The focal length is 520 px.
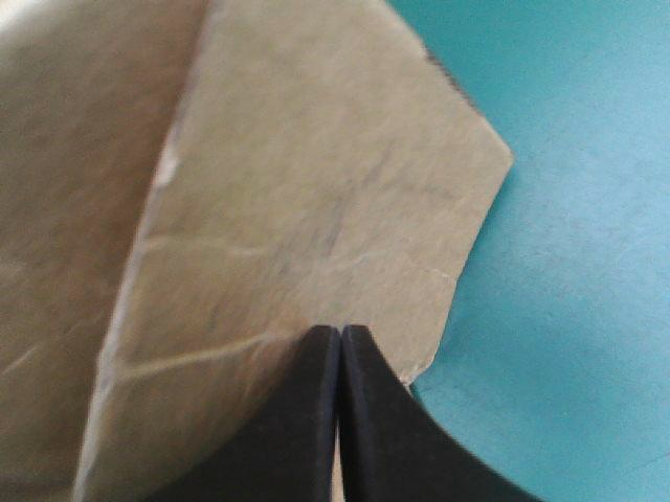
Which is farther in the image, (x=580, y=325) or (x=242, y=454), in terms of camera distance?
(x=580, y=325)

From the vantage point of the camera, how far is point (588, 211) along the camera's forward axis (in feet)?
0.740

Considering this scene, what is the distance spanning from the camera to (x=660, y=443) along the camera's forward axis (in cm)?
20.3

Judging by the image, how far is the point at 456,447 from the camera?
74 mm

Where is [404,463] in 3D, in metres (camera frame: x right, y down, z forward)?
(0.009, 0.031, 0.068)

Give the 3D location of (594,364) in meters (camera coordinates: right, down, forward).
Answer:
(0.108, 0.057, 0.217)

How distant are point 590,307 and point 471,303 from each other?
49 millimetres

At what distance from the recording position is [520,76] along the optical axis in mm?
242

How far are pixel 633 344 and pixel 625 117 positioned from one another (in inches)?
3.76

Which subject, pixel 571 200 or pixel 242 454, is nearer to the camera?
pixel 242 454

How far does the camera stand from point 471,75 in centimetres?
25.2

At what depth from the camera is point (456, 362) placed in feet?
0.787

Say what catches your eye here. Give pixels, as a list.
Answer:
- board [313,178]

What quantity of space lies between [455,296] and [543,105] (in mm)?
96

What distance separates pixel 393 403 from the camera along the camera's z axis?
8.5 cm

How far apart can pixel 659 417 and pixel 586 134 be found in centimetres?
11.9

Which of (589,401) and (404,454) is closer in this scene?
(404,454)

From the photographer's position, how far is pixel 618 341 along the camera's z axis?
0.705 feet
